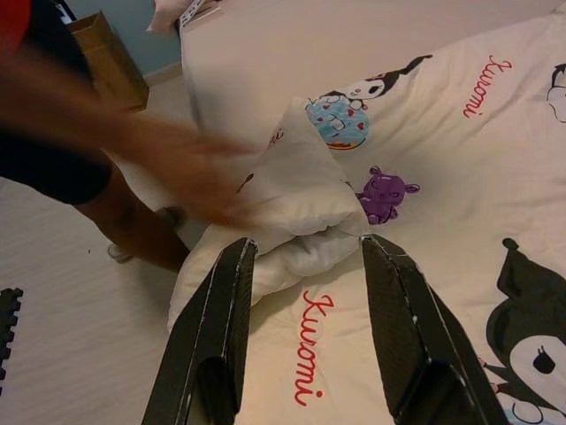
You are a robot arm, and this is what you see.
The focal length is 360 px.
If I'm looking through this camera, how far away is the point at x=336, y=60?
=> Approx. 82.1 centimeters.
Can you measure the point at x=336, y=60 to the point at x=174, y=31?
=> Approx. 79.0 centimeters.
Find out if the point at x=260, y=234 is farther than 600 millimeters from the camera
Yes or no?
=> No.
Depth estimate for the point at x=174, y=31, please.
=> Approx. 132.1 centimeters.
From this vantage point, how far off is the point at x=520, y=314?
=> Approx. 41.6 centimeters.
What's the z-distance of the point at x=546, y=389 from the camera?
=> Approx. 36.6 centimeters.
